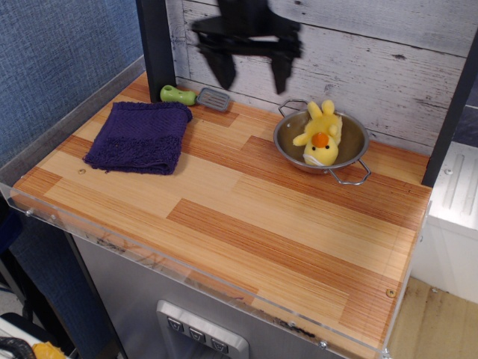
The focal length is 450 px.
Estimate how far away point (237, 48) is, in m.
0.41
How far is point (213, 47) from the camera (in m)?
0.42
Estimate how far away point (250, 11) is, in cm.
37.0
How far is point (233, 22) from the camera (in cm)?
38.1
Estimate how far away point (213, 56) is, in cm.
41.9
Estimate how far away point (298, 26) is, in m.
0.38
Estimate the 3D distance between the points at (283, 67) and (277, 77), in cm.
1.5
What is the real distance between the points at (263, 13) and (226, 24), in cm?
3.6
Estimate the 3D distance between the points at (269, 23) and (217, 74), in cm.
7.5
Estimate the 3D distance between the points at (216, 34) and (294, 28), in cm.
7.0
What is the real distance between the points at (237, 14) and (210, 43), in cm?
4.9
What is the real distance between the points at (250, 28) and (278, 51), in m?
0.03
